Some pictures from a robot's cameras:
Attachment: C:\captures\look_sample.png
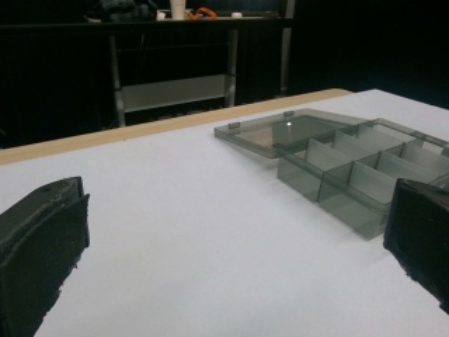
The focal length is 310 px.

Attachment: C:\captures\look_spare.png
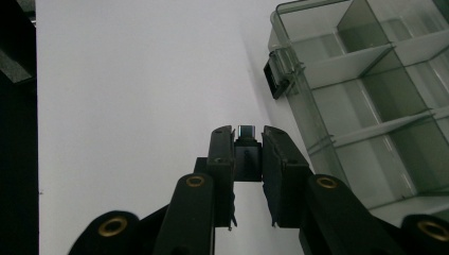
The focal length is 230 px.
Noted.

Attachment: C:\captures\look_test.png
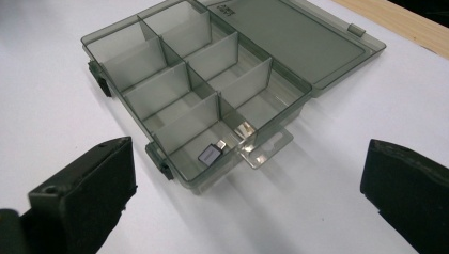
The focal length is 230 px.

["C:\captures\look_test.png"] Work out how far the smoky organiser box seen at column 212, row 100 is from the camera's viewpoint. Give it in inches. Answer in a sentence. It's 7.7 inches away.
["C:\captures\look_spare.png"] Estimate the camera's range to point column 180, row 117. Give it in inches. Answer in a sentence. The depth is 7.1 inches.
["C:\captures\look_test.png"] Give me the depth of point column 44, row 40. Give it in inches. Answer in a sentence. Point column 44, row 40 sits about 12.0 inches away.
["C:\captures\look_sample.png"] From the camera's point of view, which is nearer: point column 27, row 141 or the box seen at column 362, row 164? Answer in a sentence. I'd say the box seen at column 362, row 164.
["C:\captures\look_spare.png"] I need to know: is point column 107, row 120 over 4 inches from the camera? Yes.
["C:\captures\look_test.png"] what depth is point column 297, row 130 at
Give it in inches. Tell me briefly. About 8.7 inches from the camera.
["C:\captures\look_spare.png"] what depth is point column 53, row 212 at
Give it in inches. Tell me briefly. Looks like 6.3 inches.
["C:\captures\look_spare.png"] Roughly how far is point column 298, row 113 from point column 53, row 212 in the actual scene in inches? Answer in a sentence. That's roughly 7.3 inches.
